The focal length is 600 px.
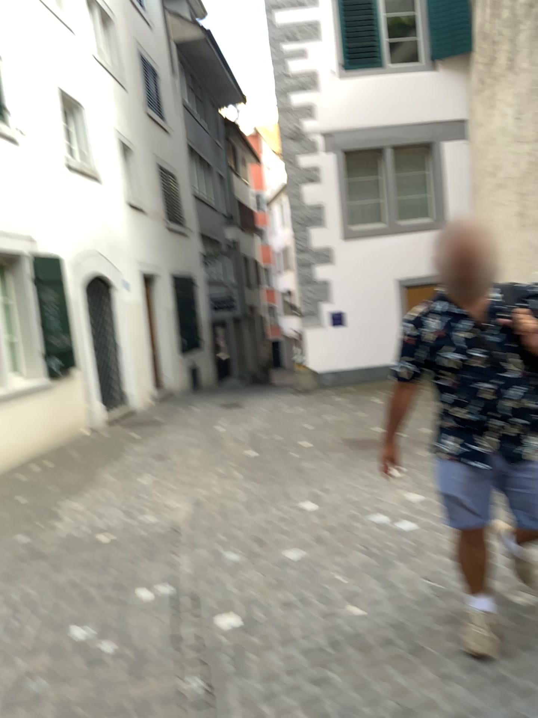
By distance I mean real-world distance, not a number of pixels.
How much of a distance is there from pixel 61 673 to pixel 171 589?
2.79 ft

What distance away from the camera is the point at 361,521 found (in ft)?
12.6

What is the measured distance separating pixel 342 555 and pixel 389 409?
1272mm

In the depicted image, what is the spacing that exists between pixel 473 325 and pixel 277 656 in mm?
1584

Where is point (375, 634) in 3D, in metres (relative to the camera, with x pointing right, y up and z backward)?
(0.46, -1.20, -2.54)

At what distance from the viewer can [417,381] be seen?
2410mm

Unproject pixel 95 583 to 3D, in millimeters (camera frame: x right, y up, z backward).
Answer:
(-1023, -1376, -3537)

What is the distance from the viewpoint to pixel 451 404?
2.31 metres

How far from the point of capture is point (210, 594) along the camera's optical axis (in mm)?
3199

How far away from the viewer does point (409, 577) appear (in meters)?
2.99

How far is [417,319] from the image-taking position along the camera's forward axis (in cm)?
237

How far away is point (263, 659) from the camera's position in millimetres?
2506

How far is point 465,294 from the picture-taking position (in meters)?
2.30

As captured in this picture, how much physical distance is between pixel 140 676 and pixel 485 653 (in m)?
1.40

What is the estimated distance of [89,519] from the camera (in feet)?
15.8

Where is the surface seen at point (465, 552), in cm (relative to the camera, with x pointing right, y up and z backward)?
(100, -102, -302)
